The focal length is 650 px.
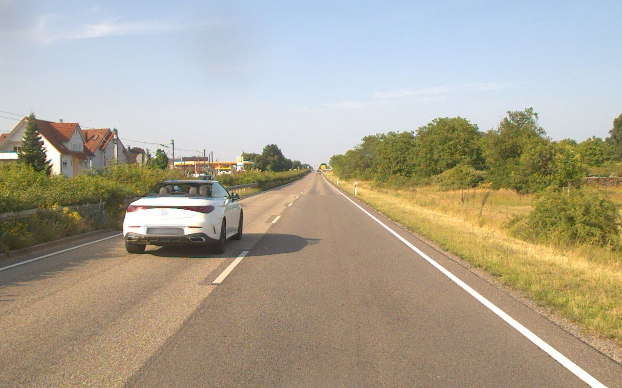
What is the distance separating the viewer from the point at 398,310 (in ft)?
24.6

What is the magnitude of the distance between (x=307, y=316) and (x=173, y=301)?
179 cm

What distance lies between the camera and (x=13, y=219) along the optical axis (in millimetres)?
13096

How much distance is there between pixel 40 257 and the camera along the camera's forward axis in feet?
39.4

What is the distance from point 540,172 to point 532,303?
139 ft

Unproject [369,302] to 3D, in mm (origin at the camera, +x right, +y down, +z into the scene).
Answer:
(716, 1264, 7988)

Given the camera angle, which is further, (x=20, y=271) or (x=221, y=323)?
(x=20, y=271)

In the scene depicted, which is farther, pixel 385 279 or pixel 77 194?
pixel 77 194

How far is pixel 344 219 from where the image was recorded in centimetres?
2294

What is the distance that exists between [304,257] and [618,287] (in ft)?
17.5

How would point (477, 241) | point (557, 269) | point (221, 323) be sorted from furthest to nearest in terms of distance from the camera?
point (477, 241), point (557, 269), point (221, 323)

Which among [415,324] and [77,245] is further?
[77,245]

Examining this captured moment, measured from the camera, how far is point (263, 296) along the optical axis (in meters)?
8.32

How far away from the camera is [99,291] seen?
8.65 m

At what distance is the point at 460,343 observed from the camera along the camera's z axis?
6.12 meters

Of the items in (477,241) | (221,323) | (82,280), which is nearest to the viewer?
(221,323)

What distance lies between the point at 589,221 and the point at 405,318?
14.5m

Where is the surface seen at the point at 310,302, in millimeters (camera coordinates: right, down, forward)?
(-1, 1234, 7854)

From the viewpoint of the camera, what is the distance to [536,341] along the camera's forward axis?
6.09m

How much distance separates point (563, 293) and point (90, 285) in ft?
21.2

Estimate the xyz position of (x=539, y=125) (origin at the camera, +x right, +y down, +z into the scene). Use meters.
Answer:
(19.73, -5.64, 55.56)

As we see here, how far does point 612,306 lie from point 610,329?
3.48 feet

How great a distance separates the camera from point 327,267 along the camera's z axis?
10.8 m
